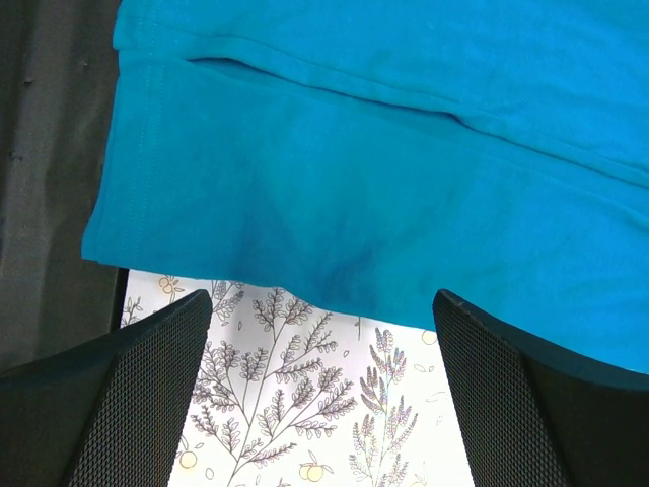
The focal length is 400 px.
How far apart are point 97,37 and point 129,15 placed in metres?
0.021

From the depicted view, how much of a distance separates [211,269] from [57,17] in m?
0.153

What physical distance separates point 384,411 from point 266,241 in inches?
4.54

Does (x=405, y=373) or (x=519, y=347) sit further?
(x=405, y=373)

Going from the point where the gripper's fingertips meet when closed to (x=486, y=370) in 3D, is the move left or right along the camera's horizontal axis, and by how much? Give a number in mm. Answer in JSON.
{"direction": "right", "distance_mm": 43}

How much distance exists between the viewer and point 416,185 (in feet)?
0.722

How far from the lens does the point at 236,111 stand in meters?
0.210

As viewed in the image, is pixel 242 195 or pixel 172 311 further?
pixel 242 195

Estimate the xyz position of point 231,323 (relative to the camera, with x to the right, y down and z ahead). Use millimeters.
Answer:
(-50, 40, 214)

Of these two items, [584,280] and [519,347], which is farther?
[584,280]

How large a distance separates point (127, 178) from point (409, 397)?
0.633ft

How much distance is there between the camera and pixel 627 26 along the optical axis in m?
0.231

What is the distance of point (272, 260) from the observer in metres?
0.212

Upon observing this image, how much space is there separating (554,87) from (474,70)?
0.049 metres

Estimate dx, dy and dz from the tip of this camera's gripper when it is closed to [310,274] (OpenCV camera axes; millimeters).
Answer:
(-6, -5, 65)

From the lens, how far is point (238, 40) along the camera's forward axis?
20.8 cm

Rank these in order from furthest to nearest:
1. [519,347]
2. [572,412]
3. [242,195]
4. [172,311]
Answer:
[242,195] > [172,311] > [519,347] > [572,412]

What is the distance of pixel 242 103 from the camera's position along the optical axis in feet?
0.692

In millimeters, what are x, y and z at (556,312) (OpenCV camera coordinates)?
(133, 37, 228)

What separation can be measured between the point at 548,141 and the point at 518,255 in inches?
2.68

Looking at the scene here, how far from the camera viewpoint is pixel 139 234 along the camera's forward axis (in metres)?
0.205

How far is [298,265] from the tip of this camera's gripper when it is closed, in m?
0.066

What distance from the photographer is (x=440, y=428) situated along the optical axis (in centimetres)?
22.6

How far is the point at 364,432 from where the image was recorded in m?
0.222

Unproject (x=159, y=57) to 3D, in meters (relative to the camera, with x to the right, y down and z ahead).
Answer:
(-0.086, -0.099, 0.205)

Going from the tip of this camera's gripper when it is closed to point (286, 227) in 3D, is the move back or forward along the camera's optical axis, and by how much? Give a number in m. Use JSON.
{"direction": "forward", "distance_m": 0.063}

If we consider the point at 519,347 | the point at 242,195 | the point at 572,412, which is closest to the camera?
the point at 572,412
